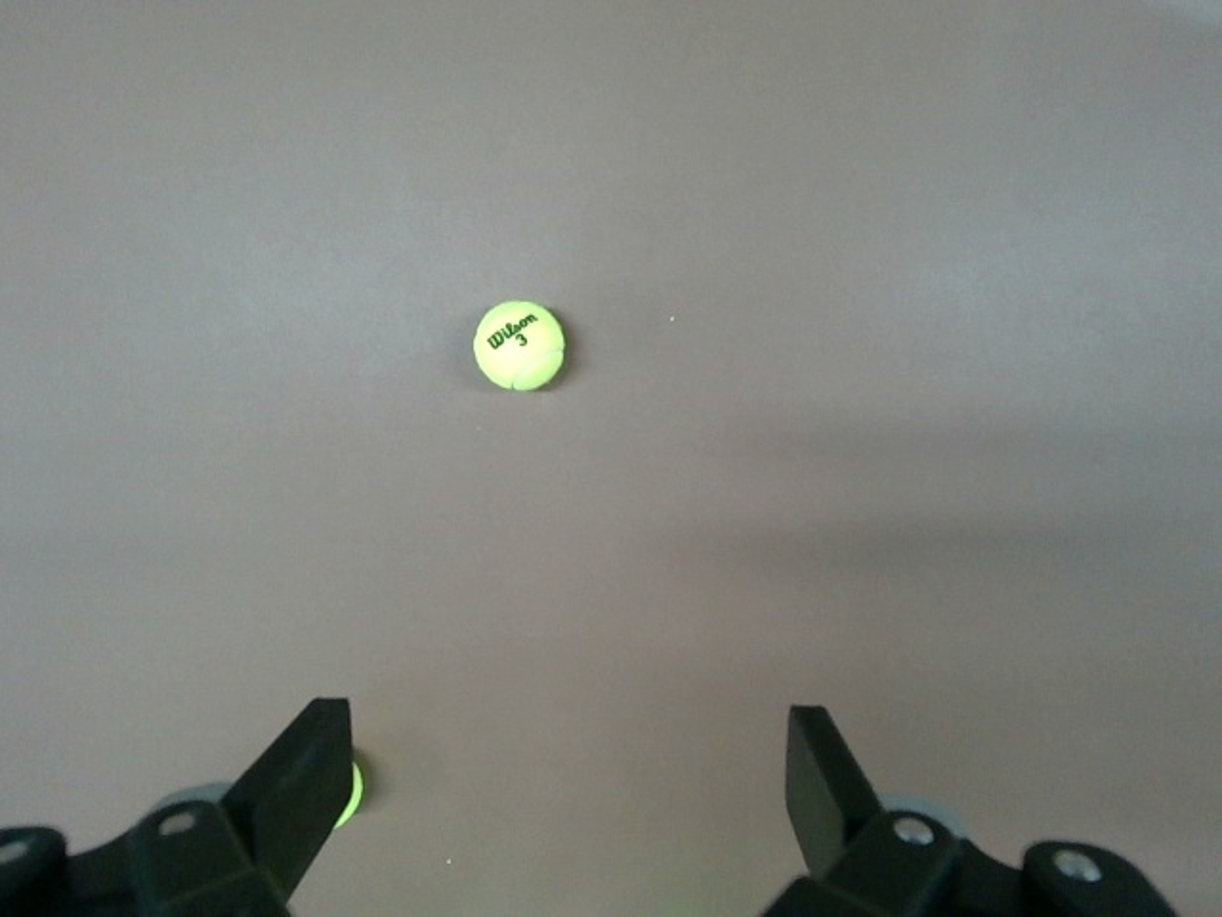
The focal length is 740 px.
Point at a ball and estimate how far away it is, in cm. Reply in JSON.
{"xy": [520, 339], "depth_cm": 54.6}
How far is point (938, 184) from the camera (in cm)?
58.3
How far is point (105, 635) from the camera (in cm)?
65.0
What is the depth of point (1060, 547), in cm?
62.7
